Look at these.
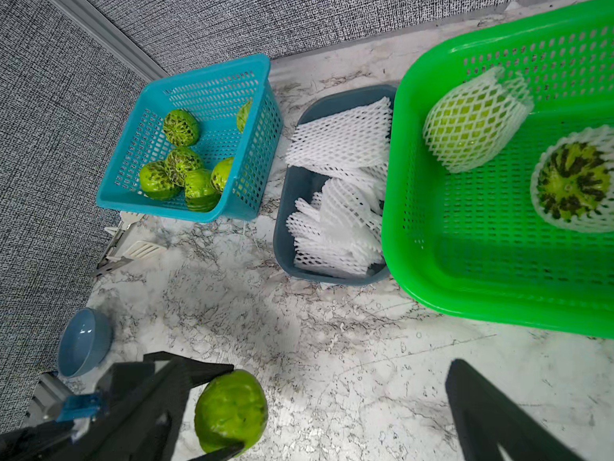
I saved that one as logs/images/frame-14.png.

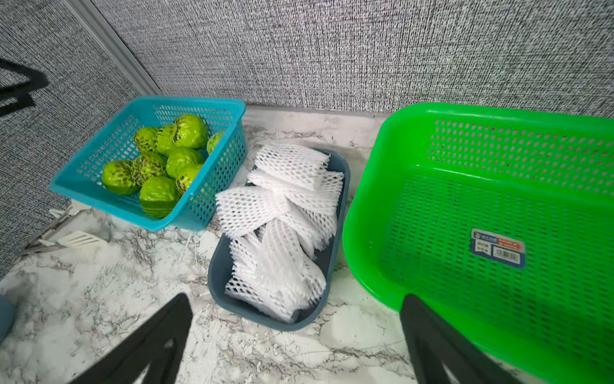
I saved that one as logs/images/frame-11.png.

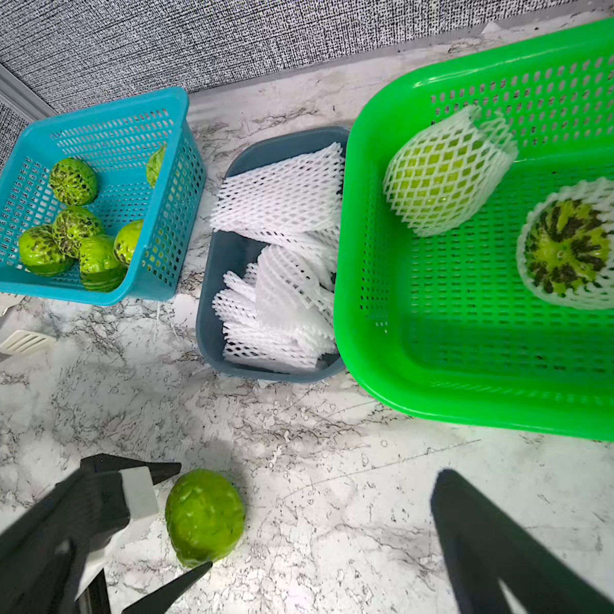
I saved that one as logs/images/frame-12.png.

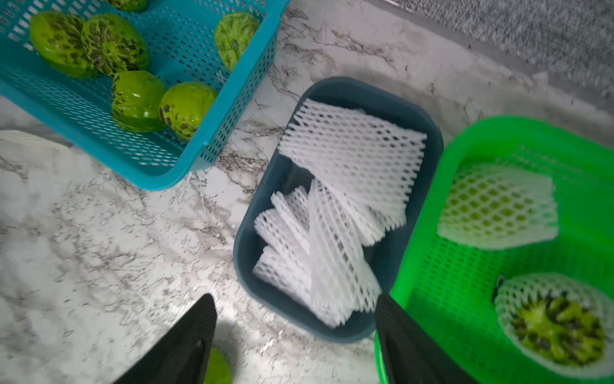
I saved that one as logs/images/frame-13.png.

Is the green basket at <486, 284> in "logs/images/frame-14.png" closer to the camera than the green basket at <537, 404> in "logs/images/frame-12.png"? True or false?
False.
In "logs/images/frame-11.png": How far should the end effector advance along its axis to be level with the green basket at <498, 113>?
About 0.225 m.
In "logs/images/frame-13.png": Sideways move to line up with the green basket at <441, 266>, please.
Right 0.174 m.
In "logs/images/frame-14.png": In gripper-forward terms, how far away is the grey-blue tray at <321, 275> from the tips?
About 0.208 m.
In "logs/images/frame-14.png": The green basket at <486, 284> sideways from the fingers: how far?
Right 0.176 m.
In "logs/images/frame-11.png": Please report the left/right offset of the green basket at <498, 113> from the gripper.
Right 0.254 m.
